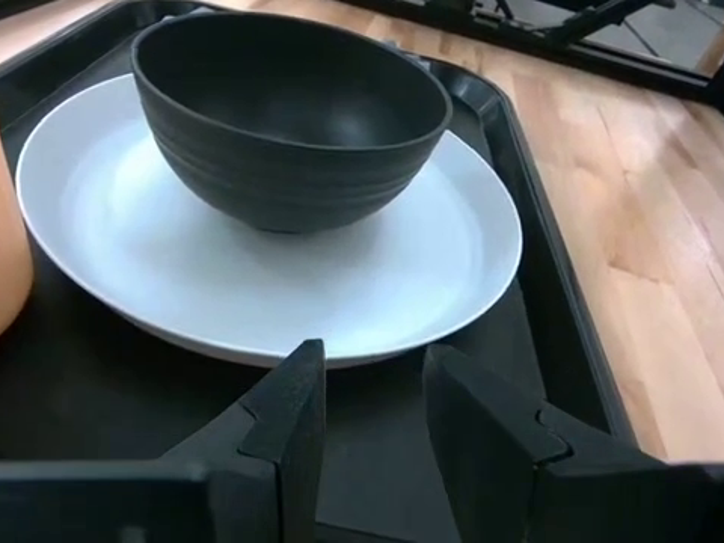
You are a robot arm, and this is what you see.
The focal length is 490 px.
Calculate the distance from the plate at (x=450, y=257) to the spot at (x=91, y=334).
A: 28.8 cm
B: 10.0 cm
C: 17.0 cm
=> C
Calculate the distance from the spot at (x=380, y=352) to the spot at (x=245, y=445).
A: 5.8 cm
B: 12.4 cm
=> B
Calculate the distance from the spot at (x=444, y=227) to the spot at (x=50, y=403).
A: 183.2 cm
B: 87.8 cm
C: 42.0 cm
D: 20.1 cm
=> D
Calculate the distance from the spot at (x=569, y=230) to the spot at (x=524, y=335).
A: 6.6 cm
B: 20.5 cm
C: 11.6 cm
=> C
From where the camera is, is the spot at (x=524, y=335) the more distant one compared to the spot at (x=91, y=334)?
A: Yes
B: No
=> A
